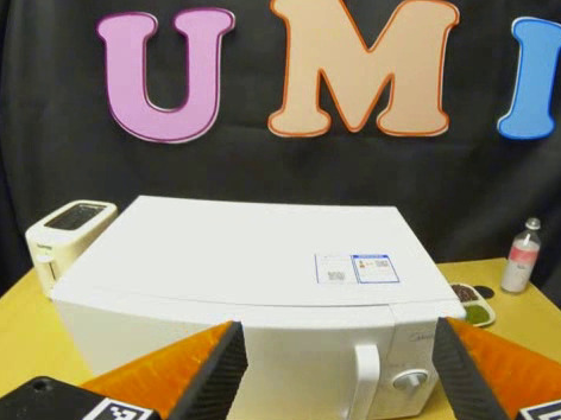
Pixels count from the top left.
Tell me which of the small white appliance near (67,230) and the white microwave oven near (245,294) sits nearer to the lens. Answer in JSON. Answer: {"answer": "white microwave oven"}
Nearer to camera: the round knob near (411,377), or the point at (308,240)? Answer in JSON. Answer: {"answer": "round knob near (411,377)"}
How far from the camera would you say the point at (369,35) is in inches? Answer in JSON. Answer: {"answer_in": 23.4}
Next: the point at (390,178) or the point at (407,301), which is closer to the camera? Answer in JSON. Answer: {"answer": "point at (407,301)"}
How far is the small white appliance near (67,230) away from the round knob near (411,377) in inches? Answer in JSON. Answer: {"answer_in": 23.5}
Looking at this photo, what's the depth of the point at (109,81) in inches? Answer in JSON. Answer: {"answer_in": 27.9}
